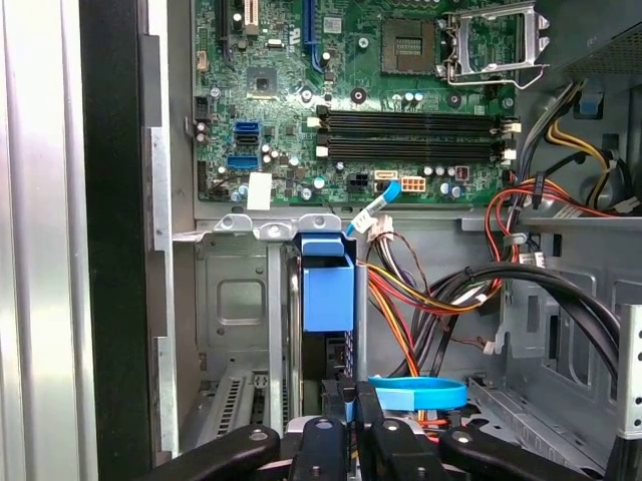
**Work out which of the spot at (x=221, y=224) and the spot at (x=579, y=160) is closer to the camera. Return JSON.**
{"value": "spot at (x=221, y=224)"}

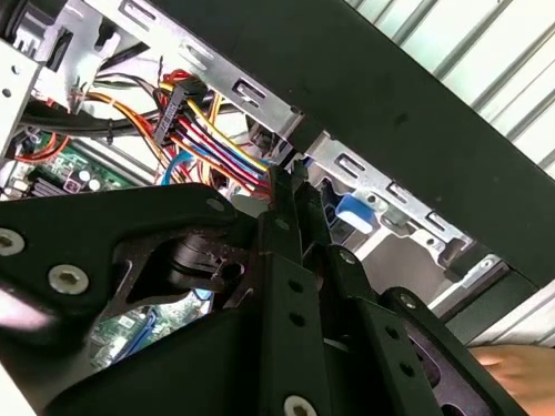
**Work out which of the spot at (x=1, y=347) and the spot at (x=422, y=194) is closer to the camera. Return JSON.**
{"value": "spot at (x=1, y=347)"}

